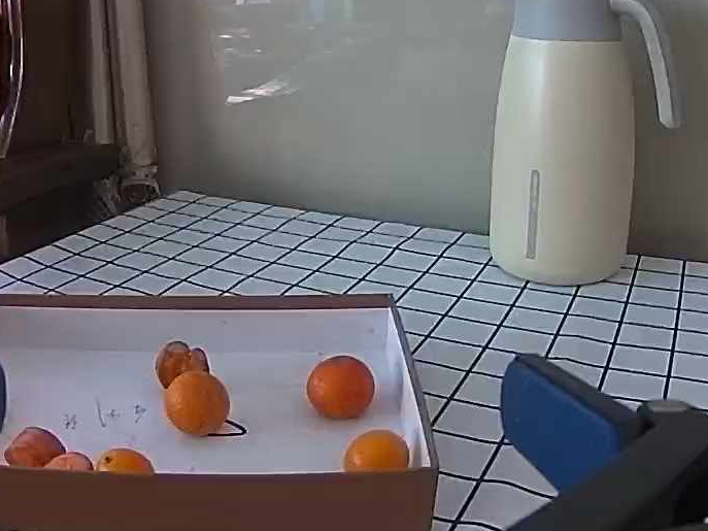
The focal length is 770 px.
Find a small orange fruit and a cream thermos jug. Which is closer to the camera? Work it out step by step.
Small orange fruit: at (339, 387), depth: about 46.7 cm
Cream thermos jug: at (563, 144), depth: about 62.5 cm
Comparison: 46.7 < 62.5
Answer: small orange fruit
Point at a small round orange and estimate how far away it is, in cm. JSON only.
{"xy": [116, 461], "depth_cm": 38.7}
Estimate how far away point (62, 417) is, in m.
0.483
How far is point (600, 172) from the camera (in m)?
0.624
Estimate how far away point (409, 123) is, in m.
0.854
